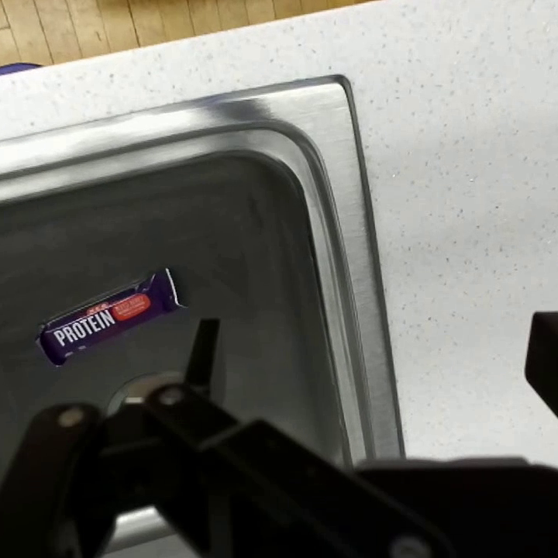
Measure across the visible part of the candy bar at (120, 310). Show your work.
Physical span ~ 14.5 cm
Endpoints: (41, 349), (174, 285)
Apparent span = sqrt((174 - 41)**2 + (349 - 285)**2) = 148 px
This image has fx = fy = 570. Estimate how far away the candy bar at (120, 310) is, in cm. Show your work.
Distance = focal length * physical span / apparent span = 570 * 14.5 / 148 = 55.8 cm
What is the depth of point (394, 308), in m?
0.486
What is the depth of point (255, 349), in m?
0.615
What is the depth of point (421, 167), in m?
0.436
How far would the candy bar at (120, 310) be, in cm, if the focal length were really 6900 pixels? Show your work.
Distance = focal length * physical span / apparent span = 6900 * 14.5 / 148 = 676.0 cm
